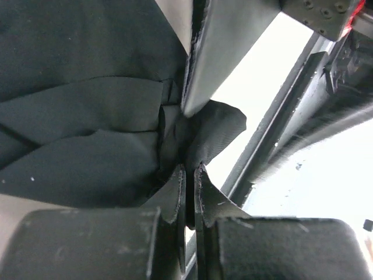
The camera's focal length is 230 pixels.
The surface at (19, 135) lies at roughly 9.5 cm from the camera.
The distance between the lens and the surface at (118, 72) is 11.9 cm.
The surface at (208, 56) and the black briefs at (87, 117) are 6.5 cm apart.
